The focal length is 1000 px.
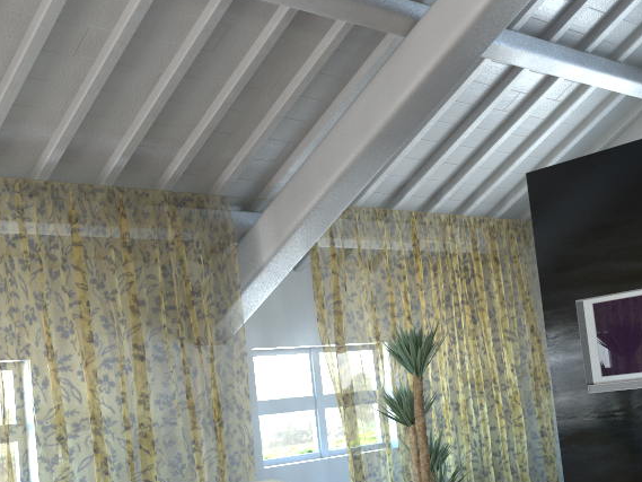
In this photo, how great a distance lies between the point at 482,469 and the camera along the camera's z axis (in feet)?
48.4

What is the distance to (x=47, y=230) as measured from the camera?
1097 cm

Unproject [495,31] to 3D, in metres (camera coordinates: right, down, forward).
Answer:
(0.99, -1.18, 5.70)

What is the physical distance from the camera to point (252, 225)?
712cm

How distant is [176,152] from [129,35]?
1190 mm

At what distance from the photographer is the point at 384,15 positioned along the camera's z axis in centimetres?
572

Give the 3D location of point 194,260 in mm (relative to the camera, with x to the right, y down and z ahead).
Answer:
(-1530, 239, 12270)

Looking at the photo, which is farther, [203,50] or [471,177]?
[471,177]

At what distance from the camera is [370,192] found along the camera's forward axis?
7.66 m

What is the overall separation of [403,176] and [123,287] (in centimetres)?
494

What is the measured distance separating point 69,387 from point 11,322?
3.75 feet

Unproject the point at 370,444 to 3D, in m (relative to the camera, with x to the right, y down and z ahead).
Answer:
(0.66, 2.72, 13.26)

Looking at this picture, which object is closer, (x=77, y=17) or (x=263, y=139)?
(x=77, y=17)

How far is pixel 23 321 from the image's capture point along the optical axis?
10.3 meters

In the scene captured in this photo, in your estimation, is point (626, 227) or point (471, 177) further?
point (471, 177)

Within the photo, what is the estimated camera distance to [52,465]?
10.1m

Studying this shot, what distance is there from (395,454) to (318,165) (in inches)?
312

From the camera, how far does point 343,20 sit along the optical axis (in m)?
5.64

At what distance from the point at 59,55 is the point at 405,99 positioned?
6.37ft

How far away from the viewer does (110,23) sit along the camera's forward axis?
535 centimetres

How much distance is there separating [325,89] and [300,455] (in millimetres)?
3132

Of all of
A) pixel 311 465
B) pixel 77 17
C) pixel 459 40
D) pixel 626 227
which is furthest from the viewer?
pixel 311 465

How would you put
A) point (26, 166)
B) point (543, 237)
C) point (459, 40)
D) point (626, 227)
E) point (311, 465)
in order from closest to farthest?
point (459, 40)
point (26, 166)
point (626, 227)
point (543, 237)
point (311, 465)
